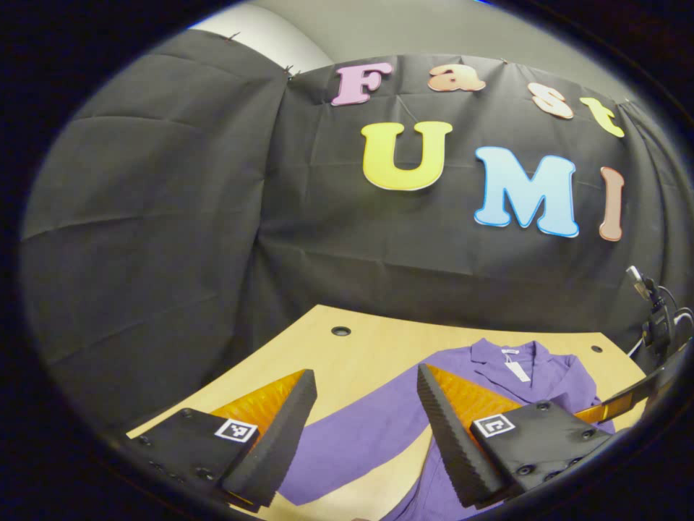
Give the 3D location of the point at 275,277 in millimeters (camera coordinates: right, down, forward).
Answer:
(-348, 92, 1087)

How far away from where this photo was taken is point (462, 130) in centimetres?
69.4

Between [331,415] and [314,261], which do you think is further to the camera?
[314,261]

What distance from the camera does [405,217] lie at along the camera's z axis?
809mm

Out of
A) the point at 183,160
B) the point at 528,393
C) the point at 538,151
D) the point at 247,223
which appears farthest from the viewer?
the point at 247,223

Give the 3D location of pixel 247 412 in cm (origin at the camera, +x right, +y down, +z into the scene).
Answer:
(-5.1, 8.5, 8.3)

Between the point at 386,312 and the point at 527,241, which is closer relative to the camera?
the point at 527,241

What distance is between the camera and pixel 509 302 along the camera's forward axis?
0.660m

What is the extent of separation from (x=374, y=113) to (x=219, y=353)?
1.486 m

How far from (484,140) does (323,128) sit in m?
0.732

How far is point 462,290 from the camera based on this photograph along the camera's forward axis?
2.402ft

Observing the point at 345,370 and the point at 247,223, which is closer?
the point at 345,370

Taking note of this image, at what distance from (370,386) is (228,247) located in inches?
35.95

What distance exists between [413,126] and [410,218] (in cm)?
46.4

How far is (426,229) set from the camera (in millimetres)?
778

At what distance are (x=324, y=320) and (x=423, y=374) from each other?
0.640 meters

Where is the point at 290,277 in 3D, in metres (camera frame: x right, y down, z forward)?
(-0.260, 0.088, 1.046)

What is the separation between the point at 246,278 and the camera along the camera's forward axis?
1.117 m

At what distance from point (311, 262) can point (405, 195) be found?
19.74 inches

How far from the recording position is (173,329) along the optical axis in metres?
0.714

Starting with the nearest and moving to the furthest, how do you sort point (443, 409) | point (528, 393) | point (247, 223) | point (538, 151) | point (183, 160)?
1. point (443, 409)
2. point (528, 393)
3. point (538, 151)
4. point (183, 160)
5. point (247, 223)

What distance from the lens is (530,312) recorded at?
2.062 feet

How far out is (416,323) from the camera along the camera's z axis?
0.730m
